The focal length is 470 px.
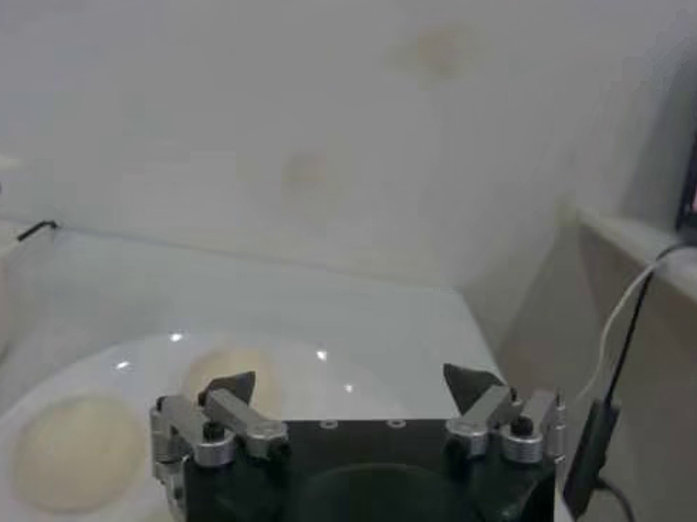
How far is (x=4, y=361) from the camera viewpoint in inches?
15.96

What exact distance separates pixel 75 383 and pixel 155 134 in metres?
0.369

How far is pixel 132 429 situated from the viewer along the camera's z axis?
36.2 centimetres

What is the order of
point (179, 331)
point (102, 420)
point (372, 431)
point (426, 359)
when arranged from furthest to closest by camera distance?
point (426, 359), point (179, 331), point (102, 420), point (372, 431)

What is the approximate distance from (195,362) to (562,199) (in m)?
0.520

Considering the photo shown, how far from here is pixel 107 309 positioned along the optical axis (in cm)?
52.0

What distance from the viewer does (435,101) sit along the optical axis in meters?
0.605

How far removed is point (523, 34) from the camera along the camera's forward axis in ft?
1.895

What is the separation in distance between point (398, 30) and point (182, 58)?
0.273 meters

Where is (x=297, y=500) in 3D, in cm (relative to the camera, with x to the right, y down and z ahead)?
(-1.4, 6.5, 12.6)

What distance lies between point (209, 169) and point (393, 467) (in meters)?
0.571

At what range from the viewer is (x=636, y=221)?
662 mm

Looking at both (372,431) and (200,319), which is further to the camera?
(200,319)

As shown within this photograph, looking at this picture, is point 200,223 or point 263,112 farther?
point 200,223

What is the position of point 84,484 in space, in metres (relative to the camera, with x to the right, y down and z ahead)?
(-0.181, 0.153, 0.308)

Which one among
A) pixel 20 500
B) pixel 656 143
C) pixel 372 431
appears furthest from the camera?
pixel 656 143

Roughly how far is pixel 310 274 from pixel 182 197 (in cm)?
21.3

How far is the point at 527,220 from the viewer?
26.05 inches

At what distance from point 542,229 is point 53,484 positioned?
626 mm

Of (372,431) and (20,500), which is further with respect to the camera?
(20,500)

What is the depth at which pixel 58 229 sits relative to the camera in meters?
0.673

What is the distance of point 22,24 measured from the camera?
57.4 cm

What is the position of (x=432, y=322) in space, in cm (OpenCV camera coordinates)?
(11.7, 8.7, 66.1)
